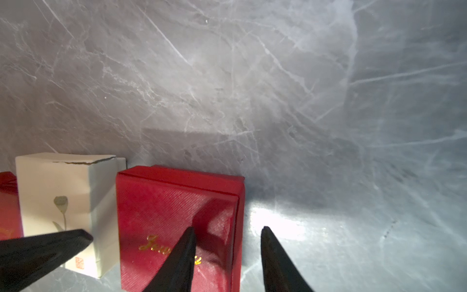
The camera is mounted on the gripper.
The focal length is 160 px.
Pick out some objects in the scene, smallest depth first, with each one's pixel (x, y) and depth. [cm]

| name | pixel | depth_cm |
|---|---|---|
| red box | [156, 204] | 10.2 |
| white cardboard box | [57, 192] | 13.2 |

